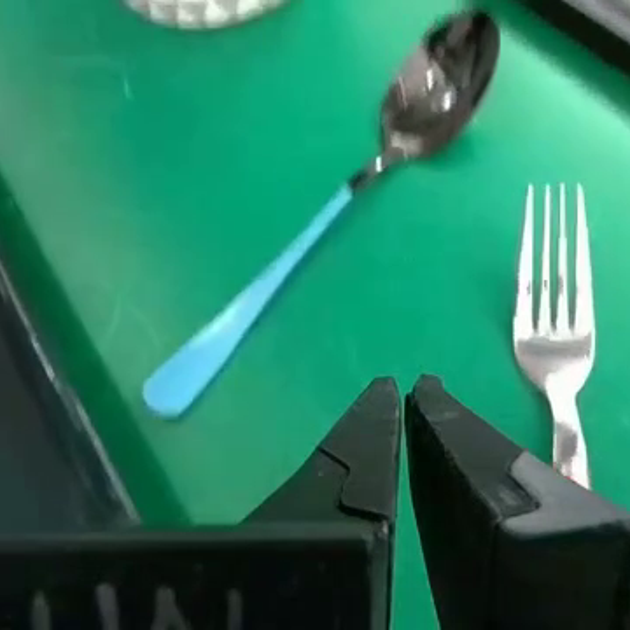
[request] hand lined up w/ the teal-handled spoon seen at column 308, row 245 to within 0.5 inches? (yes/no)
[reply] no
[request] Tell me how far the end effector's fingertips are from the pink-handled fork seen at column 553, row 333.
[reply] about 5.2 inches
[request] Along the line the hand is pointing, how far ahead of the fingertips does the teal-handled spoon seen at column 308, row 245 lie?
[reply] about 6.1 inches
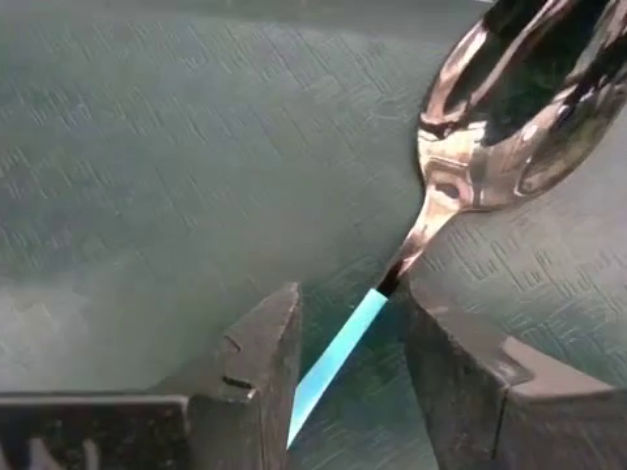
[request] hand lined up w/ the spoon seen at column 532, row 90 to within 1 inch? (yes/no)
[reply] no
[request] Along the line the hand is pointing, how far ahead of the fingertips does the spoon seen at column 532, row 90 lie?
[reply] about 0.8 inches
